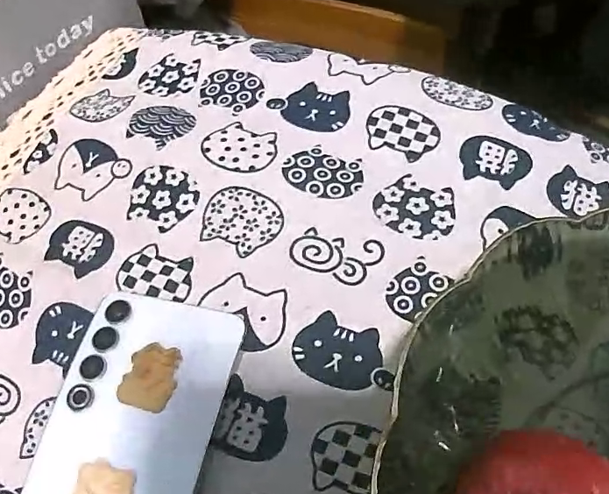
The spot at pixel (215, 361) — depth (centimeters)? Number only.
22.3
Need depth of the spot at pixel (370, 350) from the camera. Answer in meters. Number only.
0.232
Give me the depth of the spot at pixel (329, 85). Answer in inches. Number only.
12.3
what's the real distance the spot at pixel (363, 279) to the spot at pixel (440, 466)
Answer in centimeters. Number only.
9.9
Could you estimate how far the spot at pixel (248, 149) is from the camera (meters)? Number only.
0.293
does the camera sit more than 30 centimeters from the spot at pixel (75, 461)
no
